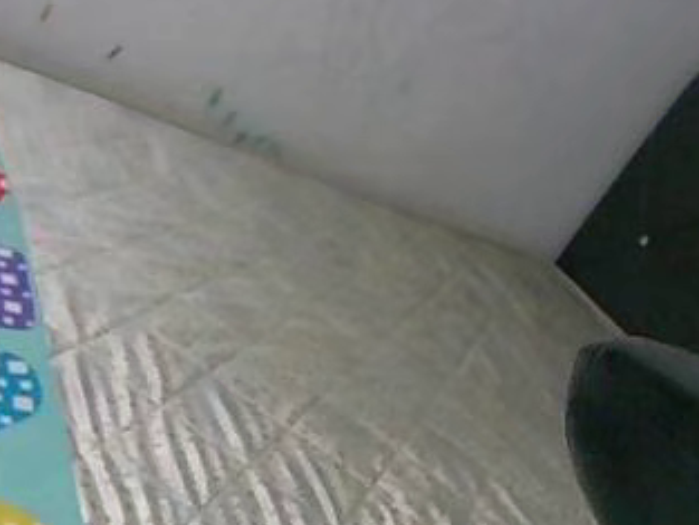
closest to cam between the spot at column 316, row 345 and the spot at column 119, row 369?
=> the spot at column 119, row 369
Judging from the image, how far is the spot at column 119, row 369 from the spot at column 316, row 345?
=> about 12 in
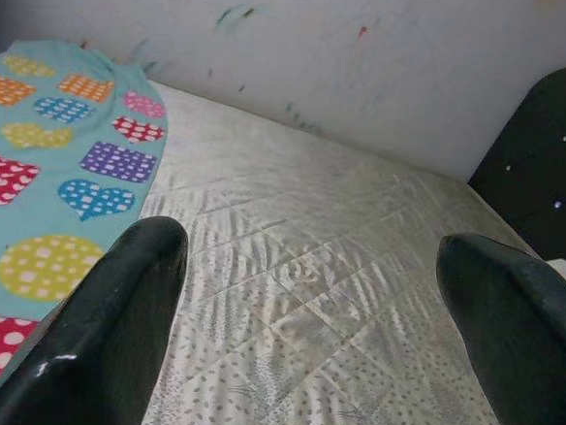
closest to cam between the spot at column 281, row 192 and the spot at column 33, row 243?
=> the spot at column 33, row 243
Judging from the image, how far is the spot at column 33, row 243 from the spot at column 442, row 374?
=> about 26 in
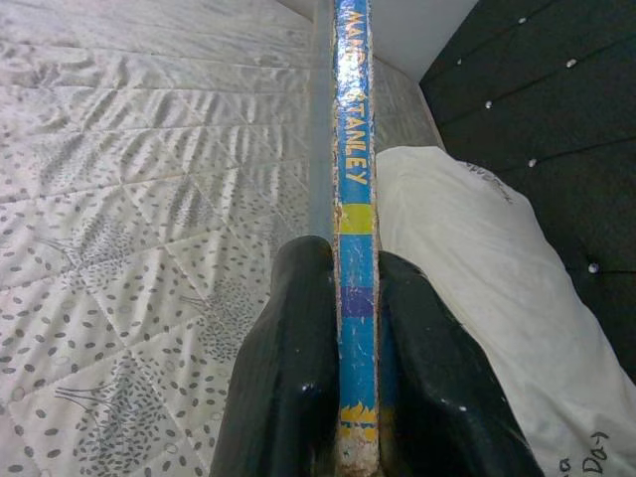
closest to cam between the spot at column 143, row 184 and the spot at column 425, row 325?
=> the spot at column 425, row 325
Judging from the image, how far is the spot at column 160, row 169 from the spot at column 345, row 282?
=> about 21 in
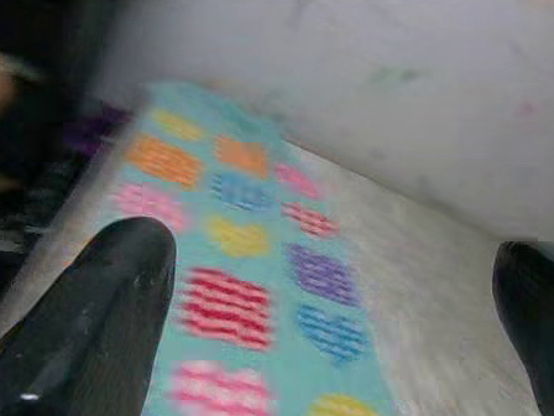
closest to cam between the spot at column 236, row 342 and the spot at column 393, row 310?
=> the spot at column 236, row 342
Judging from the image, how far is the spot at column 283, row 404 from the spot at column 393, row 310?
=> about 14 in
